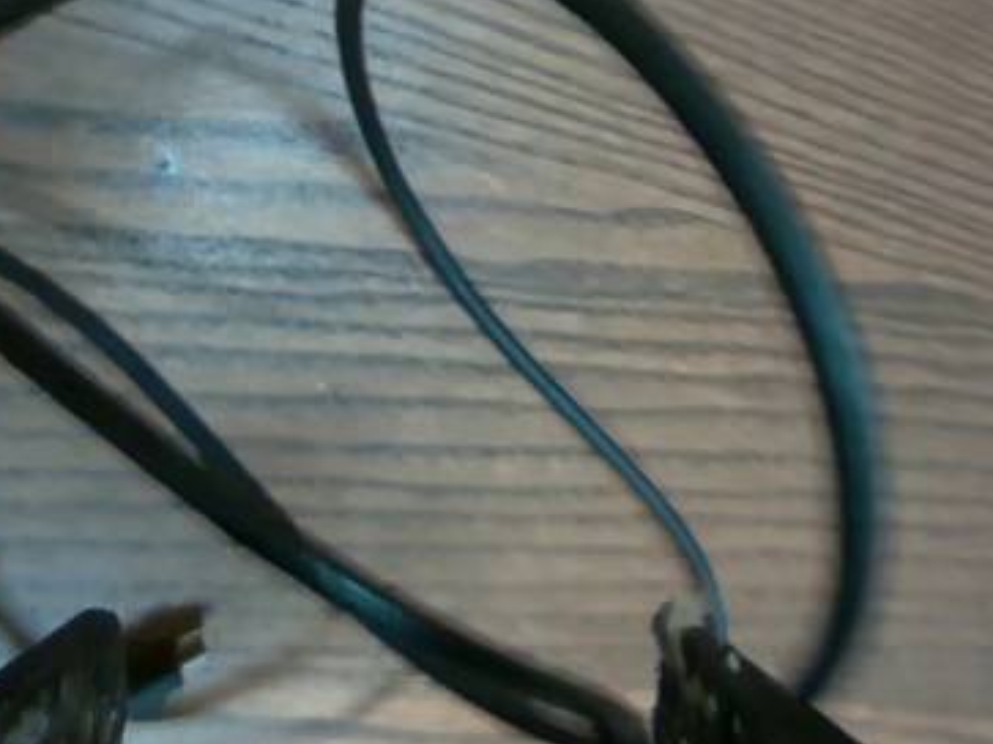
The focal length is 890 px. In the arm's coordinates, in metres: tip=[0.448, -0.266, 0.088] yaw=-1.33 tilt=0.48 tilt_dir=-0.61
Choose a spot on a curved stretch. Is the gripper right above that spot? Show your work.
Curved stretch: at (562, 709)
Where the gripper would land: (234, 454)
Offset right in the picture ≈ 0.079 m
Offset up in the picture ≈ -0.072 m
Picture right, in the arm's axes = (cos(yaw), sin(yaw)) = (cos(-1.33), sin(-1.33)) = (0.238, -0.971)
Picture up, in the arm's axes = (-sin(yaw), cos(yaw)) = (0.971, 0.238)
Move = offset right * picture right + offset up * picture up = 0.079 * (0.238, -0.971) + (-0.072) * (0.971, 0.238) = (-0.051, -0.094) m
Target = tip + move = (0.448, -0.266) + (-0.051, -0.094) = (0.397, -0.360) m
Length of the move = sqrt((-0.051)^2 + (-0.094)^2) = 0.107 m
Lined up (within 0.02 m)? 0.107 >= 0.02, so no
